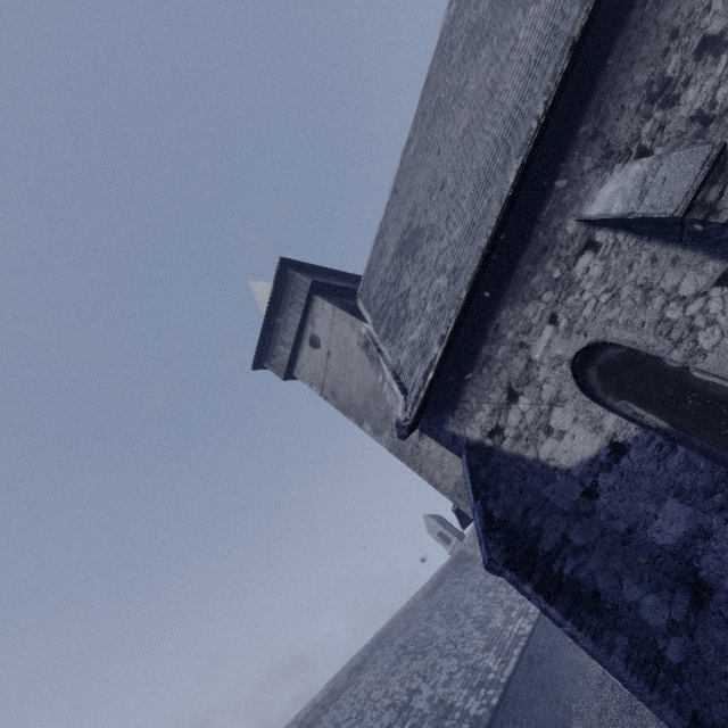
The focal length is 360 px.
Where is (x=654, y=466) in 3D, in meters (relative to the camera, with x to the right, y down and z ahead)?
(3.77, 1.34, 4.73)

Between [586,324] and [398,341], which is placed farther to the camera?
[398,341]

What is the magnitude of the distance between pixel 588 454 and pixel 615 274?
99.1 inches

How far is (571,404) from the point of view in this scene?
5309 mm

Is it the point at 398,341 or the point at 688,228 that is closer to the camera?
the point at 688,228

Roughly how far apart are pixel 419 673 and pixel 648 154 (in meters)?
22.2

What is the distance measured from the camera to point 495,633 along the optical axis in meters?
19.0

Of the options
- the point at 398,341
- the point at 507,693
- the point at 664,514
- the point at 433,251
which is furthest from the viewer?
the point at 507,693

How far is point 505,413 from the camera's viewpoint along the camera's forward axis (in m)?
5.93

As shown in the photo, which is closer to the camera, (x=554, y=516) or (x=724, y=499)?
(x=724, y=499)

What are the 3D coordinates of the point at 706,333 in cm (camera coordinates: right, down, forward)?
(409, -36, 434)

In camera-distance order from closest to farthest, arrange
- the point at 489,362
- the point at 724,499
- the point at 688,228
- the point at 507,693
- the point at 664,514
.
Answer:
the point at 688,228 → the point at 724,499 → the point at 664,514 → the point at 489,362 → the point at 507,693

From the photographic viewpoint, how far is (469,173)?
6.95 meters

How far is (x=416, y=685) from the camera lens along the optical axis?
1711 centimetres

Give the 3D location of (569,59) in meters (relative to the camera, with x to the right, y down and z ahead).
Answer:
(2.62, -3.88, 4.64)

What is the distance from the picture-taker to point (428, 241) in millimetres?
8109

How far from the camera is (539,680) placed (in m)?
16.3

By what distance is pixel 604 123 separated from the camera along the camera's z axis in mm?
4883

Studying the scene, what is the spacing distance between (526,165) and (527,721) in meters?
20.0

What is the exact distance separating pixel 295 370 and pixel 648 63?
1135 centimetres

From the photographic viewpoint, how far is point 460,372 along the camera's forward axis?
21.0ft

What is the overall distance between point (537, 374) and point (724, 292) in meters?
2.27

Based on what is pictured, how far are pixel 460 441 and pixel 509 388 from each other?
132 centimetres
